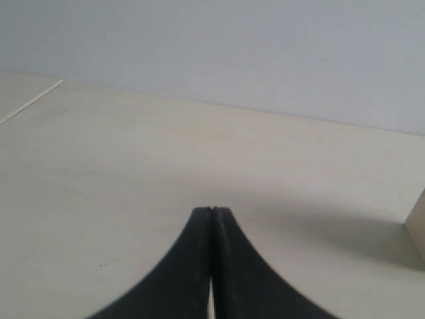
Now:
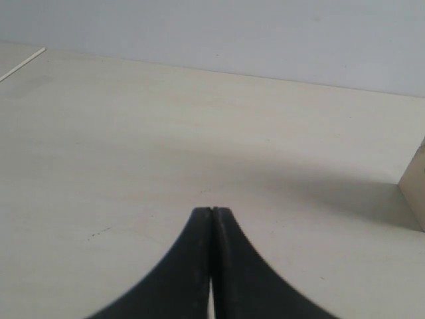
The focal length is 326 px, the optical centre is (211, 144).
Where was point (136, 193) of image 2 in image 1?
[143, 225]
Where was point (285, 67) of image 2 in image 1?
[292, 102]
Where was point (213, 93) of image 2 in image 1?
[221, 126]
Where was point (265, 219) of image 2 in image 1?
[270, 256]
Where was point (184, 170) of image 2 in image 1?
[191, 203]
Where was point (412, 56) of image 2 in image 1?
[417, 95]
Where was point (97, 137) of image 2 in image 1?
[108, 167]
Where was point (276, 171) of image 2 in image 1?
[282, 207]
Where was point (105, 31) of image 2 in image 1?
[121, 65]
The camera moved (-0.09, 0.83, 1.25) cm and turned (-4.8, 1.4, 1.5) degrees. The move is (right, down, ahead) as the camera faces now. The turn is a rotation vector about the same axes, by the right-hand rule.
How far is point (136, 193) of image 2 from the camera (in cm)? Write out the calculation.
Same point in image 1: (143, 225)
Lens distortion: small
With the camera's turn undone = (143, 225) rotated by (4.8, -1.4, -1.5) degrees = (138, 199)
Parallax in y = 199 - 193 = 6 px, too small to triangulate
Estimated depth ≈ 36.2 cm
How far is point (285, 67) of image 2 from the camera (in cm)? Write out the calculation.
Same point in image 1: (292, 102)
Lens distortion: small
With the camera's turn undone = (292, 102) rotated by (4.8, -1.4, -1.5) degrees = (283, 72)
Parallax in y = 72 - 67 = 5 px, too small to triangulate
Estimated depth ≈ 64.8 cm
